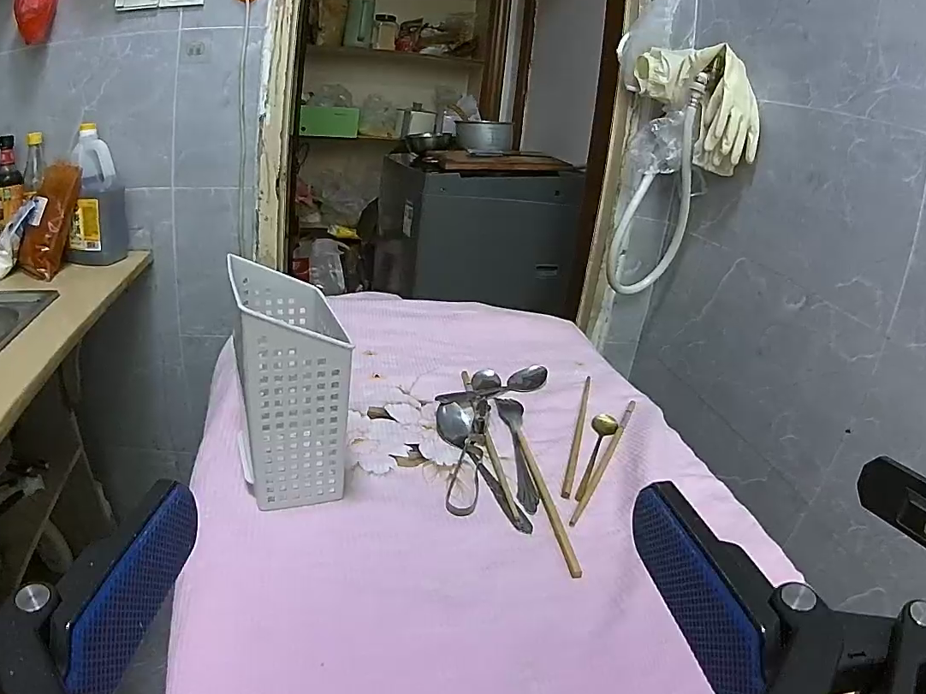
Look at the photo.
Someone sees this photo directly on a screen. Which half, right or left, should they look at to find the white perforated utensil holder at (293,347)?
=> left
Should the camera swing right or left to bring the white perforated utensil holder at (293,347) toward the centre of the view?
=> left
